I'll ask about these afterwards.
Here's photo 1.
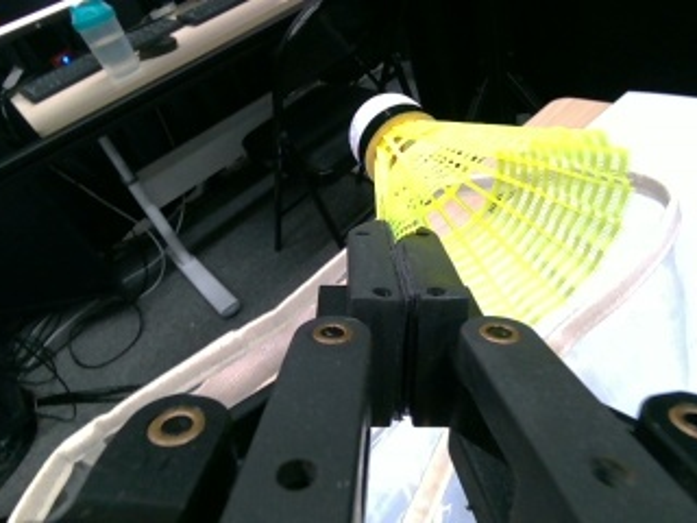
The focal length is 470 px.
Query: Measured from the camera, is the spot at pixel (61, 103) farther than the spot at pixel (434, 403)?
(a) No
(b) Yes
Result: b
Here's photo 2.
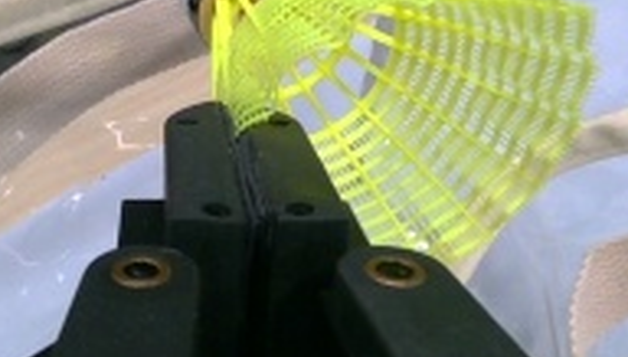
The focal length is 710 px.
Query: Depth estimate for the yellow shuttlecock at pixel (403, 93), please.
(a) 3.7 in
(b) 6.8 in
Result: b
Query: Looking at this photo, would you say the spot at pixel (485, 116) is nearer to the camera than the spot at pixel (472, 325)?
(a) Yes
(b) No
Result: b
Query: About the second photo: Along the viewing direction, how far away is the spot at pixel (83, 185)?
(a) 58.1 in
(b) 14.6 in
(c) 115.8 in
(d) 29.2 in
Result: b
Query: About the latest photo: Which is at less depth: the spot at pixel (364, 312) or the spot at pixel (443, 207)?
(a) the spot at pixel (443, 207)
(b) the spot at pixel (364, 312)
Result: b
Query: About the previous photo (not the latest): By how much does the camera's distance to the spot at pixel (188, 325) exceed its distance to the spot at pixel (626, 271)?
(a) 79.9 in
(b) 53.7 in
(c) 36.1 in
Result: b
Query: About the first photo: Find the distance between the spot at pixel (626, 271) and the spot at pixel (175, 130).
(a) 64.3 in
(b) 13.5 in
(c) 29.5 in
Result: a
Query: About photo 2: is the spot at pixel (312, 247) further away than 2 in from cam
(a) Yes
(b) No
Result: a
